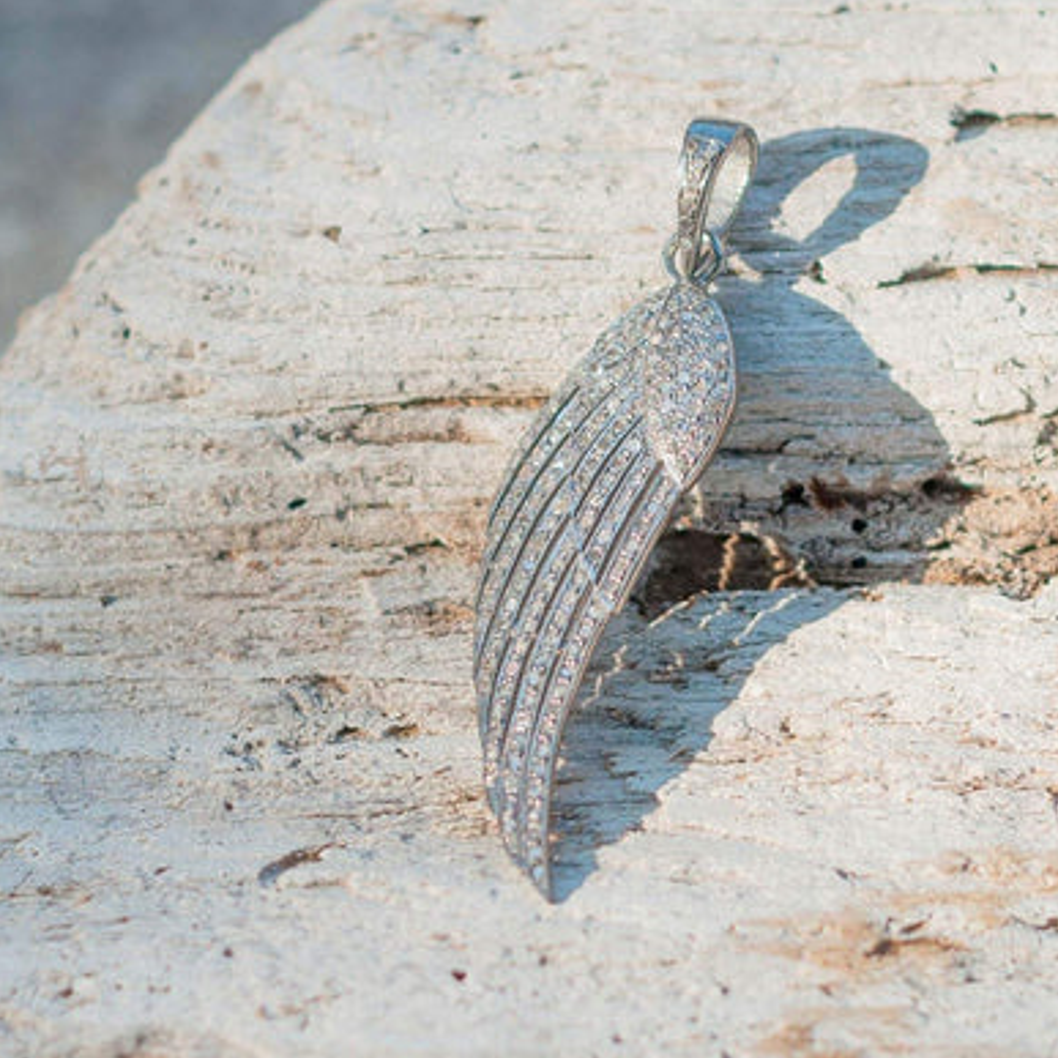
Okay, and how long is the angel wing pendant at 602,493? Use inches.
1.5 inches
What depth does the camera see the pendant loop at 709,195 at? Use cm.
12.9 centimeters
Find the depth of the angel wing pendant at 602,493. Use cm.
12.5 centimeters
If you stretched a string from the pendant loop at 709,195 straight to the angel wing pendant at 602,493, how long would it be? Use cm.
1.7 centimeters
